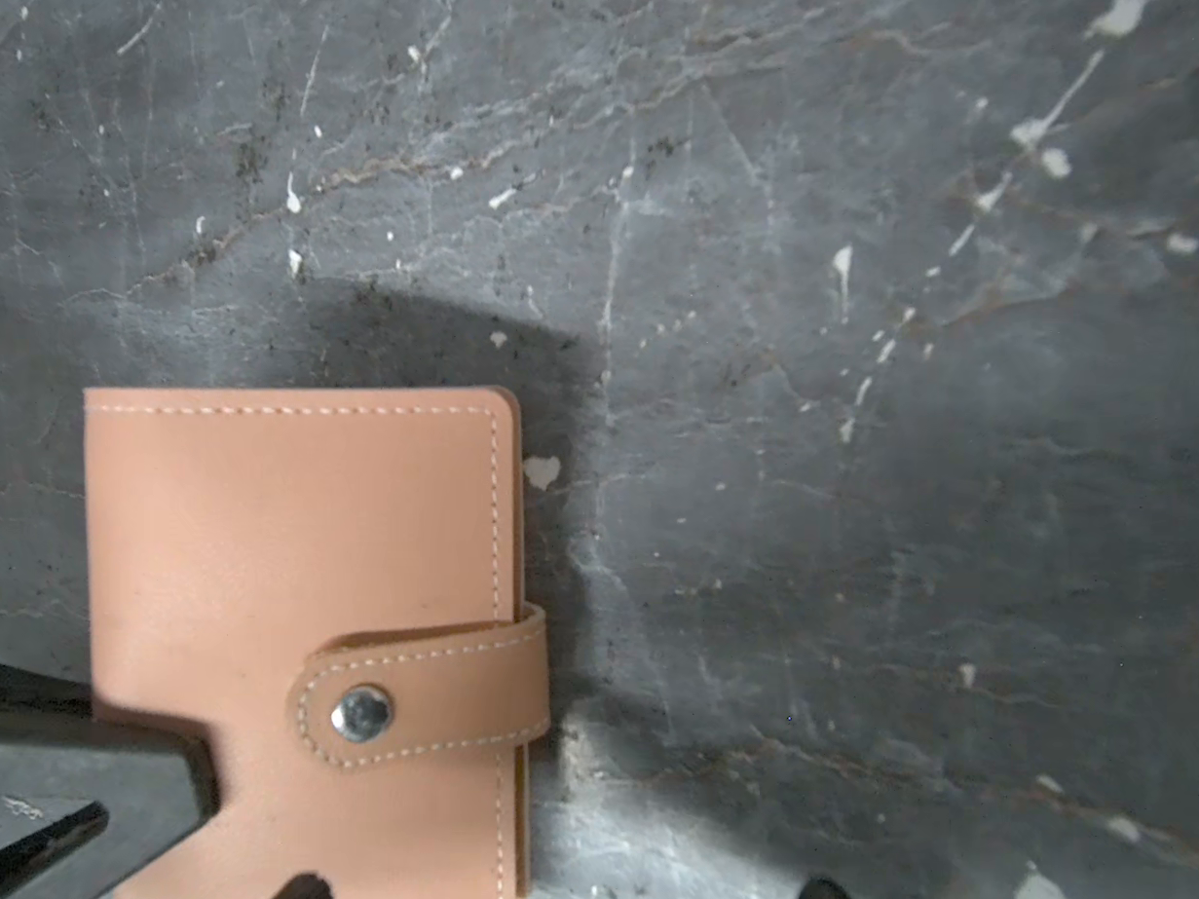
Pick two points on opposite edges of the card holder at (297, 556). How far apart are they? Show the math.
True size: about 7.9 cm
Edges: (97, 697), (547, 675)
Size in the image = sqrt((547 - 97)^2 + (697 - 675)^2) = 451 px
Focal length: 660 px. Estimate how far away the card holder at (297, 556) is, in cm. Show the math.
Depth = focal length * true size / size in the image = 660 * 7.9 / 451 = 11.6 cm
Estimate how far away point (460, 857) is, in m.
0.12
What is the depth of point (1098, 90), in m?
0.10
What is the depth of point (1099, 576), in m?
0.10
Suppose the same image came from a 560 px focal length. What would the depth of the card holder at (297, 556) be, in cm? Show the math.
Depth = focal length * true size / size in the image = 560 * 7.9 / 451 = 9.8 cm
